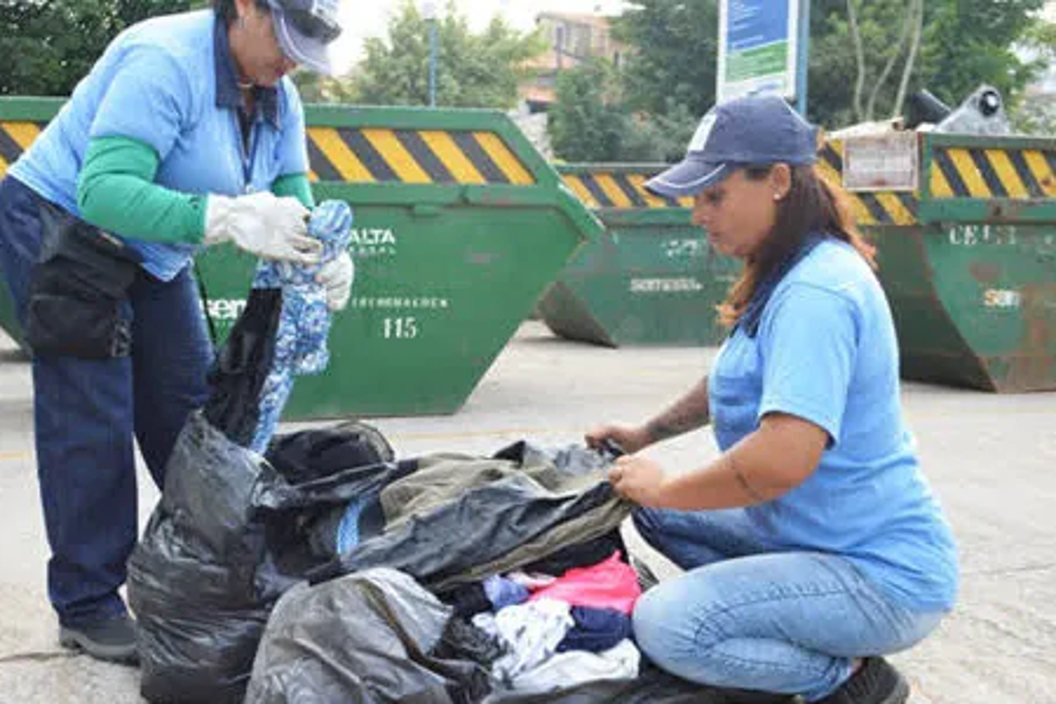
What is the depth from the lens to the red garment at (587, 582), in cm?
255.1
